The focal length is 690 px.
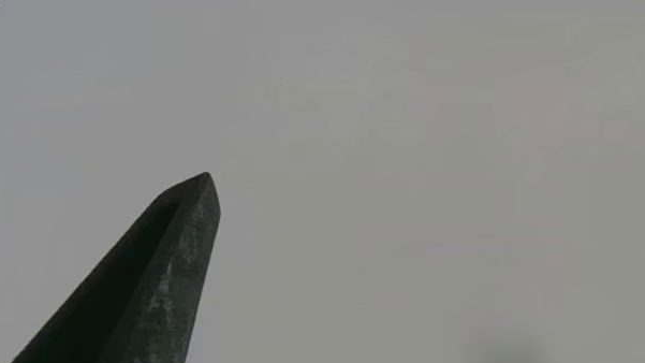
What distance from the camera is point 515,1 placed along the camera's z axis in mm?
315

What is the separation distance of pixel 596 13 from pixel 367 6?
10.7cm

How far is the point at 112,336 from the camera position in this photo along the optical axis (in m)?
0.086

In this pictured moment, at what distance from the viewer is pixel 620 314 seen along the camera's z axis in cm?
18.8

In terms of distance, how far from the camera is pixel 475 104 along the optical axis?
26.9 cm

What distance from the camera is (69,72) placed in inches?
13.54

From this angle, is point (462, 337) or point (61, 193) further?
point (61, 193)

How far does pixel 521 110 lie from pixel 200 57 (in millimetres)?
152

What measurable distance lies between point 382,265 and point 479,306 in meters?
0.035

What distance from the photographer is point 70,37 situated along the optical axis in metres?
0.370

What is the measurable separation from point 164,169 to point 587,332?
0.556 feet

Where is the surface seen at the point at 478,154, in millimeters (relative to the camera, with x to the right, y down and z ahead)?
(57, -10, 248)

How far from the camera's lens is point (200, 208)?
0.117m

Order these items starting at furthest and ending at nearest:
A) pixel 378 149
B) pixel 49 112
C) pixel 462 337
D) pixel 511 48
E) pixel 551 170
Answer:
pixel 49 112, pixel 511 48, pixel 378 149, pixel 551 170, pixel 462 337

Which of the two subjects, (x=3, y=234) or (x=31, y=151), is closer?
(x=3, y=234)

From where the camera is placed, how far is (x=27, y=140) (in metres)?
0.311

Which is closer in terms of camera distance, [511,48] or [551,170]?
[551,170]

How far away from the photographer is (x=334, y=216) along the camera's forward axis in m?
0.241

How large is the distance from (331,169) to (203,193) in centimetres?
14.1

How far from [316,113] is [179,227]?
0.180 metres

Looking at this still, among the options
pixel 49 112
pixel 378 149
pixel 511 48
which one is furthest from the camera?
pixel 49 112

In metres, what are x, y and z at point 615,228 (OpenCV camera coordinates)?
(0.094, 0.015, 0.210)

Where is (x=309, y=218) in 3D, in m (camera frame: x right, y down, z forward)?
(-0.003, 0.013, 0.242)
